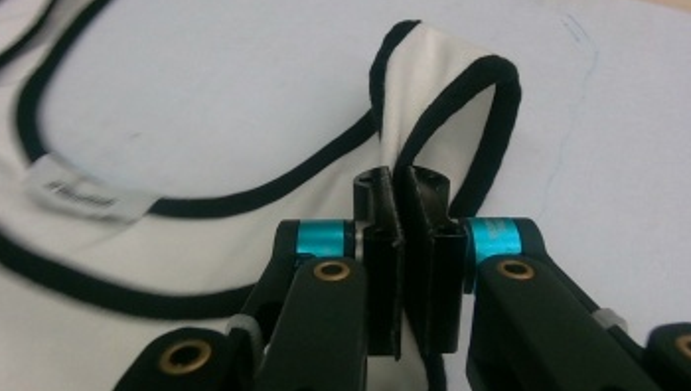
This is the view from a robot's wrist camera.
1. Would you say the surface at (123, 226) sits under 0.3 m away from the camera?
yes
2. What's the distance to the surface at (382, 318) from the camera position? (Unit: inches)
roughly 3.2 in
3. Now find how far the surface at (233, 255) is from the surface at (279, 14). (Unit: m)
roughly 0.137 m
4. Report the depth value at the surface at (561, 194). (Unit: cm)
roughly 14.6 cm
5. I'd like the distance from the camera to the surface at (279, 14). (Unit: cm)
roughly 22.0 cm
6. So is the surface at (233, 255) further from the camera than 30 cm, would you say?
no
